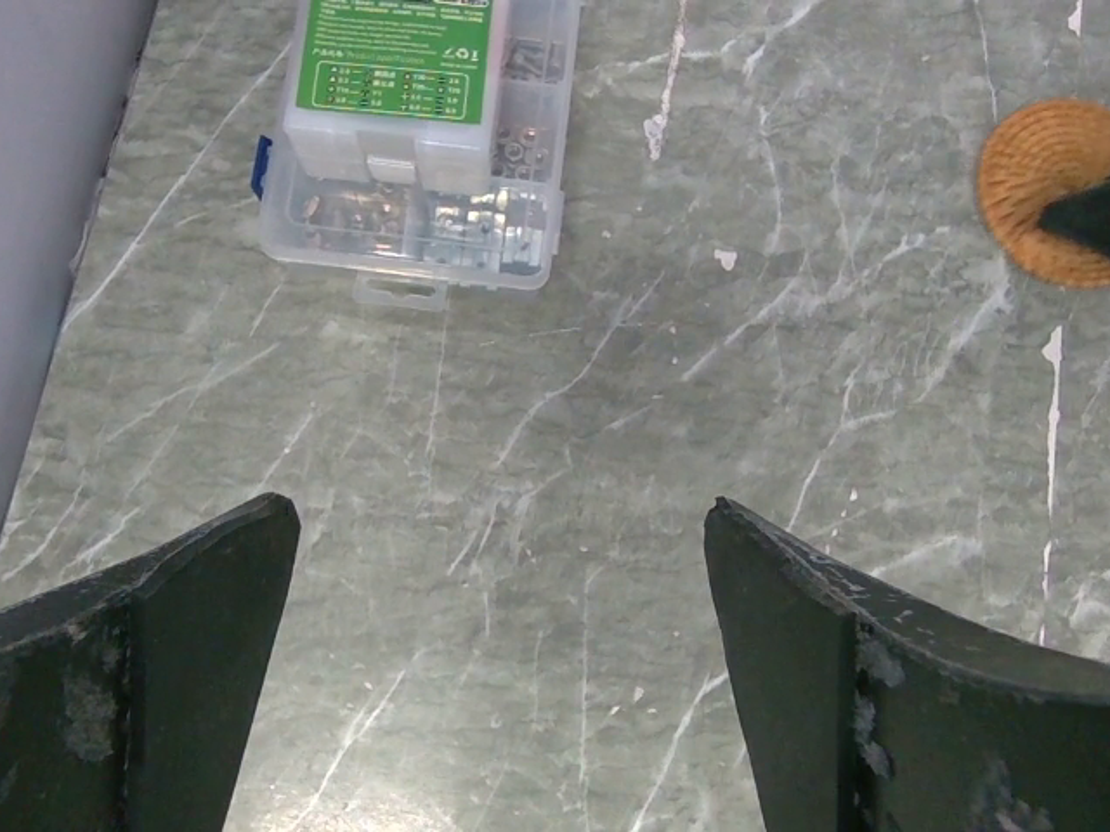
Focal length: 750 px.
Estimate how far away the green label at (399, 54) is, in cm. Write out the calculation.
Actual size ≈ 7.5 cm
Endpoints: (303, 45), (486, 63)
Size in the image = sqrt((486 - 303)^2 + (63 - 45)^2) = 184 px
Depth = focal length * actual size / size in the image = 750 * 7.5 / 184 = 30.6 cm
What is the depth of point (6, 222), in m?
0.355
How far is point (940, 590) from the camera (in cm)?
36.5
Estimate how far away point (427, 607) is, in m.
0.355
